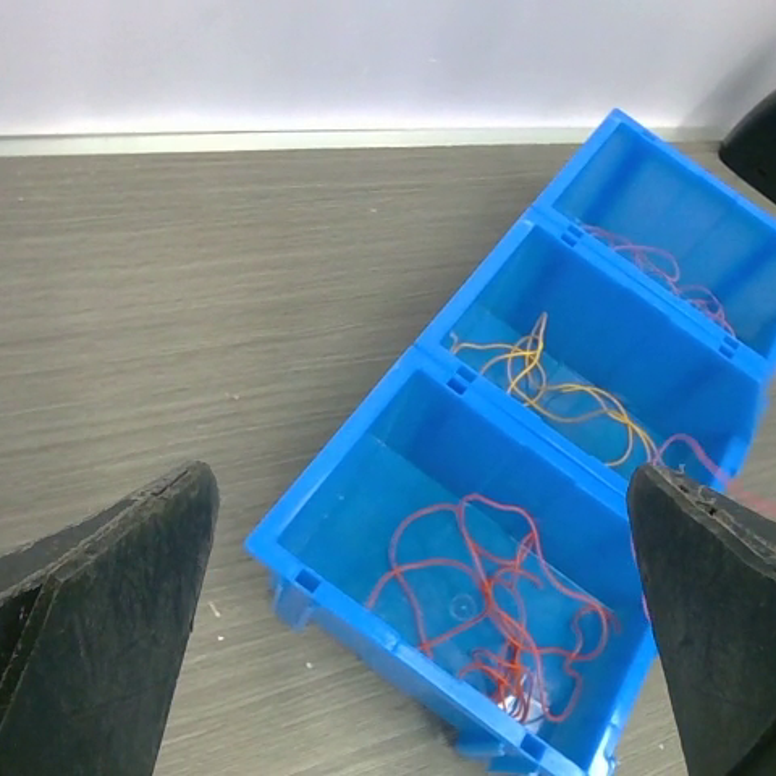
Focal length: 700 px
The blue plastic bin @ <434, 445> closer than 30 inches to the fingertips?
Yes.
